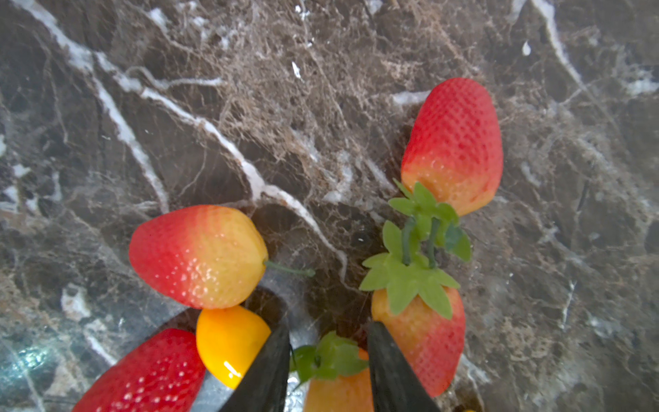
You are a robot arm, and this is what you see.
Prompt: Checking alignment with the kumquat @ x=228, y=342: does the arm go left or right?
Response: Left.

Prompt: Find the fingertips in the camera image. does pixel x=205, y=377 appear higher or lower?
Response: In the camera image, pixel x=205, y=377 appears lower than the fingertips.

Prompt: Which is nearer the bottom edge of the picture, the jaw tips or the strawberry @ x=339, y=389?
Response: The strawberry @ x=339, y=389 is closer to the bottom edge than the jaw tips.

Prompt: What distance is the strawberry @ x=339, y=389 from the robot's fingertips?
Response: 2 centimetres from the fingertips.

